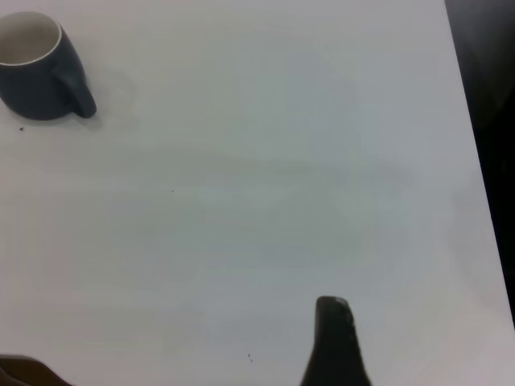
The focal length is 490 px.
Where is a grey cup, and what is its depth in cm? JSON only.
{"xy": [36, 69], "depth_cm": 48.8}
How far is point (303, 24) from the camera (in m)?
0.65
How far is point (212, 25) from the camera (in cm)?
64.3
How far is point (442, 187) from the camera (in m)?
0.54
